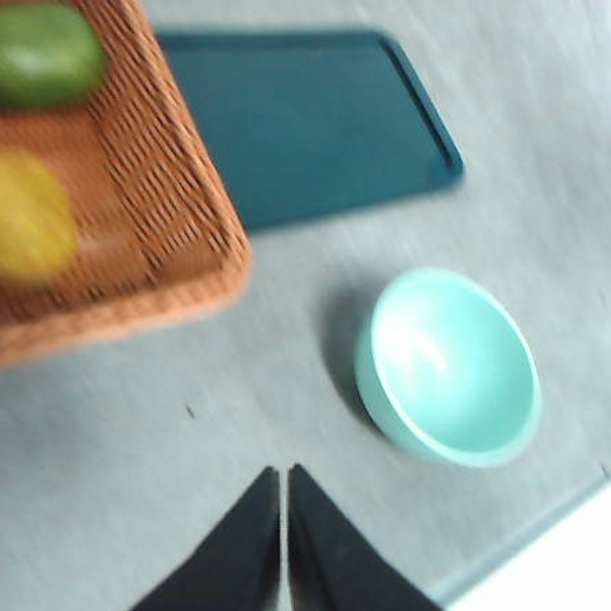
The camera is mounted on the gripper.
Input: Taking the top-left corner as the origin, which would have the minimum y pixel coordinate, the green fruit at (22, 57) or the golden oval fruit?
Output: the green fruit
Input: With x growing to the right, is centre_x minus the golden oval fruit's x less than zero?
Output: no
